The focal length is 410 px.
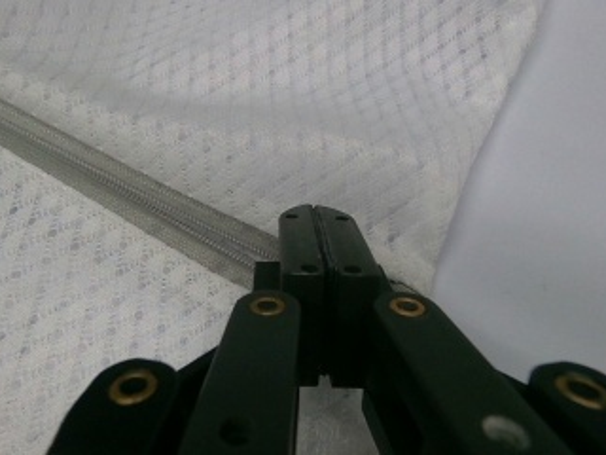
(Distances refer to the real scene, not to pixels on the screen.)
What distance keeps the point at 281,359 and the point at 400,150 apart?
85mm

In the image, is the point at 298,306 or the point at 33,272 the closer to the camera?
the point at 298,306

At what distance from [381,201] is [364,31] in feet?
0.229

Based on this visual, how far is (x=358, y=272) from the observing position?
0.072m

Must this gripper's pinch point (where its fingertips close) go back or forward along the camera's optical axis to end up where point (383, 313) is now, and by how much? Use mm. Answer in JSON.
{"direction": "back", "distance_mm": 47}

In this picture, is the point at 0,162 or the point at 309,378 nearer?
the point at 309,378

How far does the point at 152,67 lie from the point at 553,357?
0.155 m

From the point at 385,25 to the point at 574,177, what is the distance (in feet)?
0.252

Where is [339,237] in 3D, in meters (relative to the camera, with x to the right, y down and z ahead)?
(0.007, 0.002, 0.083)

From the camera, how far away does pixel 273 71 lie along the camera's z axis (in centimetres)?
14.5

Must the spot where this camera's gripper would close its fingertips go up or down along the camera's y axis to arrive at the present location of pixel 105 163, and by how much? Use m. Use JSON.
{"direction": "up", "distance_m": 0.025}

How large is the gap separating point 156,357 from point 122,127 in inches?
2.77

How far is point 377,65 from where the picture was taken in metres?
0.140

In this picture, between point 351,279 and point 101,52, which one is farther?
point 101,52

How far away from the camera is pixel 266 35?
0.493 feet

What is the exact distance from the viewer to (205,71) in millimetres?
148

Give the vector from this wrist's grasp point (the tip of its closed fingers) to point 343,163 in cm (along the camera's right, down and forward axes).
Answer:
(0.9, -2.4, 0.1)

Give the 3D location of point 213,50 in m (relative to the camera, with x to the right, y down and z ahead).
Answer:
(-0.033, -0.066, 0.151)

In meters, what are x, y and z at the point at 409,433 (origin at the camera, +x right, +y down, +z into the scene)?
(0.017, 0.032, 0.066)

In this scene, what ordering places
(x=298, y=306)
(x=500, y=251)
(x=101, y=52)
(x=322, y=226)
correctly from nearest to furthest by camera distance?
1. (x=298, y=306)
2. (x=322, y=226)
3. (x=500, y=251)
4. (x=101, y=52)

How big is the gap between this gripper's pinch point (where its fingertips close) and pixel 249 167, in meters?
0.029

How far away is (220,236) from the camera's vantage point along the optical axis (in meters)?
0.100

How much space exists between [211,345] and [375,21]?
4.73 inches

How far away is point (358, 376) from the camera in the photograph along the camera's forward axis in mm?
77

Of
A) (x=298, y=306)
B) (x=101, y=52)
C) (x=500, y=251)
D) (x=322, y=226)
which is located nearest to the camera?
(x=298, y=306)

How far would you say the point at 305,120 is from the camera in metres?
0.133

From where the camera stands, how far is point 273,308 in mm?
67
